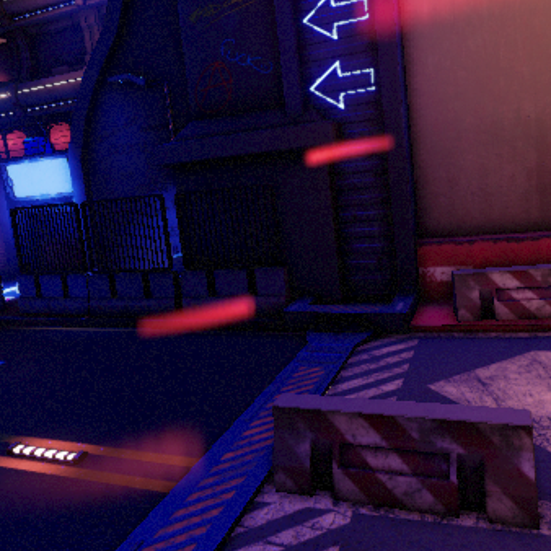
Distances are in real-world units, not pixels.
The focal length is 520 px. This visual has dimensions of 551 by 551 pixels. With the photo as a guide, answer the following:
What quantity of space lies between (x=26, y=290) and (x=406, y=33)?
1154cm

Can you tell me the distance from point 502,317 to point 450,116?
4.33m

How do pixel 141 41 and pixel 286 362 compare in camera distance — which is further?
pixel 141 41

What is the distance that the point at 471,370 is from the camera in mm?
7953

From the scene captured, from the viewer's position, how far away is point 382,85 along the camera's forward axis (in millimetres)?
10264

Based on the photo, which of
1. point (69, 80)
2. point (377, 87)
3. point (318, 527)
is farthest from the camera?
point (69, 80)

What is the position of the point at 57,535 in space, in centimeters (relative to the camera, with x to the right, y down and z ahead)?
(-212, 250, 543)

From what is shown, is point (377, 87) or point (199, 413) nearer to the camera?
point (199, 413)

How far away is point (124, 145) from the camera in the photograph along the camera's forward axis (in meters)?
16.8

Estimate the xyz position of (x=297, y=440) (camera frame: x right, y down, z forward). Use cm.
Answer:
(23, 167, 557)

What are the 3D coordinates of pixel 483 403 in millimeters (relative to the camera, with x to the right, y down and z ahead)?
(2708, 1626, 6957)

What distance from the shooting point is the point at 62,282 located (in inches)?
536

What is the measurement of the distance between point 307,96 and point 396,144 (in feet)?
7.50

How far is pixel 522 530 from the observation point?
4.72 m

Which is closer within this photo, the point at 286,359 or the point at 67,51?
the point at 286,359

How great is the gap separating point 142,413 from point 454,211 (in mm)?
7517

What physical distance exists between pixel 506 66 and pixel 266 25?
5.18 meters

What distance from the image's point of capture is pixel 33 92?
1035 inches

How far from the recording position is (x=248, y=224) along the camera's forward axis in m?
12.0

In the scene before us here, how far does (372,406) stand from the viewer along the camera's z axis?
5.34m

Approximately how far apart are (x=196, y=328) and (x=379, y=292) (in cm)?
409

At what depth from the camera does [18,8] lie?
25.7 metres

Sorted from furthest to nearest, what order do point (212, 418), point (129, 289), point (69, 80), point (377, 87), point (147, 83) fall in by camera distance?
point (69, 80)
point (147, 83)
point (129, 289)
point (377, 87)
point (212, 418)
